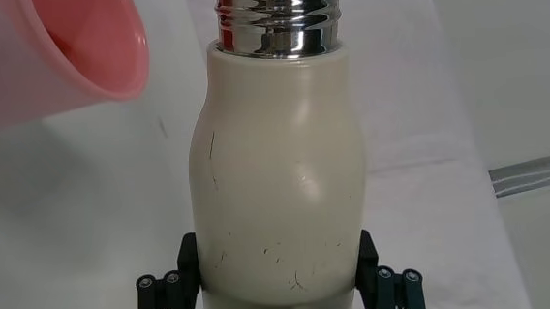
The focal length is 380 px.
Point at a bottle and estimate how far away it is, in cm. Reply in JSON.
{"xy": [276, 153], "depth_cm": 12.3}
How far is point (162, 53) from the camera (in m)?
0.385
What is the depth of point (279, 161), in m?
0.123
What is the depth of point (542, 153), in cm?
68.9
